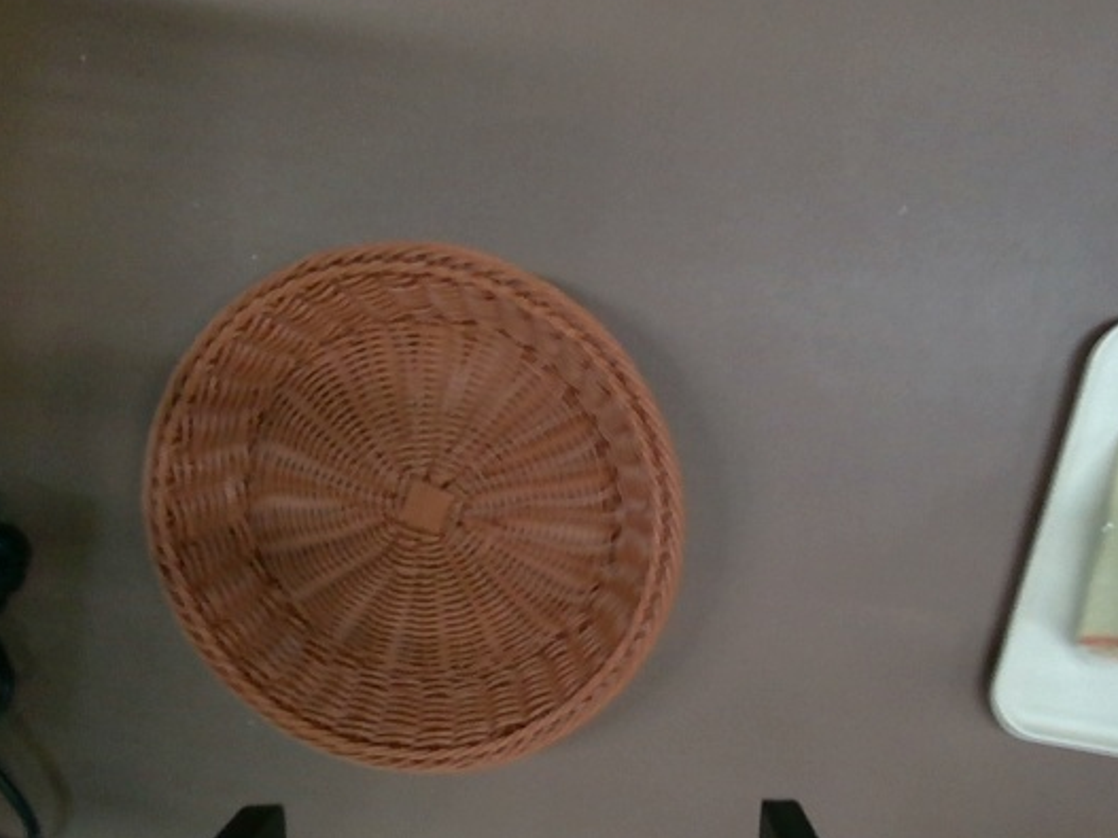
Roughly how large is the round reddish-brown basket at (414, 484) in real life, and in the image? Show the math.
Actual size ~ 29.0 cm
Opposite edges: (147, 507), (682, 507)
Size in pixels = 682 - 147 = 535 px
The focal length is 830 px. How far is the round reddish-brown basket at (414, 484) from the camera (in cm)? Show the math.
Depth = focal length * actual size / size in pixels = 830 * 29.0 / 535 = 45.0 cm
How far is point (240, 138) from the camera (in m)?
0.460
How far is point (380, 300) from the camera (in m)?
0.447
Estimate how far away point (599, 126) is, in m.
0.457
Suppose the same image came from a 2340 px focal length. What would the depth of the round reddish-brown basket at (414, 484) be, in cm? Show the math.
Depth = focal length * actual size / size in pixels = 2340 * 29.0 / 535 = 126.8 cm
